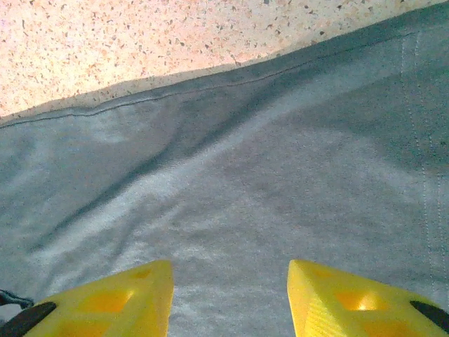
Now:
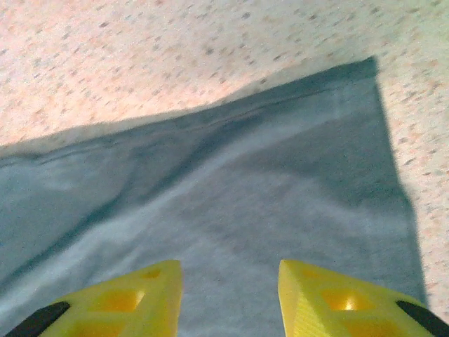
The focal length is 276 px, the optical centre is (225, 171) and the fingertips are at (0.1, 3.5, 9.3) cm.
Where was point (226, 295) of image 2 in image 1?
[265, 256]
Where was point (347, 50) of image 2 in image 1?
out of view
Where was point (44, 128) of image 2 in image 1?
[98, 81]
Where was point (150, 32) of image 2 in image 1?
out of view
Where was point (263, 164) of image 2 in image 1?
[315, 121]
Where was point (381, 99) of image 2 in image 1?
out of view
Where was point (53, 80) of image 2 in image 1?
[108, 33]
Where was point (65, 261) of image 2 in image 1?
[110, 212]
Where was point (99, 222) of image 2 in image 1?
[145, 175]
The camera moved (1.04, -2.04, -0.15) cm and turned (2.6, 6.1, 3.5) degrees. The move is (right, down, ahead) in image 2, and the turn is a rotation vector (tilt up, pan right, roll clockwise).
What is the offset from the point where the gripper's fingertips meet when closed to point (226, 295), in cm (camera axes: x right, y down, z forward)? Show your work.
Same point in image 1: (265, 256)
Lens distortion: small
Corrected for the turn = (265, 256) rotated by (-2.6, -6.1, -3.5) degrees = (241, 267)
Shift in y = 267 - 295 = -28 px
Pixels from centre = 267 - 171 = 96 px
Depth = (focal length * move down - pixels from centre * move ahead) / shift = (276 * (-2.04) - 96 * (-0.15)) / (-28) = (-563.04 - (-14.4)) / (-28) = -548.64 / (-28) = 19.6 cm
Right of the camera = (x - centre x) * depth / focal length = (226 - 225) * 19.6 / 276 = 0.1 cm
Down from the camera = (y - centre y) * depth / focal length = (295 - 171) * 19.6 / 276 = 8.8 cm
From the fingertips = (right, down, depth) - fingertips = (0.1, 8.8, 19.6) - (0.1, 3.5, 9.3) = (0.0, 5.3, 10.3) cm
Between the fingers? no
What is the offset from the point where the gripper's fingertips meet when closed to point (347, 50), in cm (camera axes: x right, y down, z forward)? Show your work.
Same point in image 1: out of view, so can't triangulate
Estimated depth: about 14.6 cm
Right of the camera = (x - centre x) * depth / focal length = (347 - 225) * 14.6 / 276 = 6.5 cm
Down from the camera = (y - centre y) * depth / focal length = (50 - 171) * 14.6 / 276 = -6.4 cm
From the fingertips = (right, down, depth) - fingertips = (6.5, -6.4, 14.6) - (0.1, 3.5, 9.3) = (6.4, -9.9, 5.3) cm
Between the fingers? no
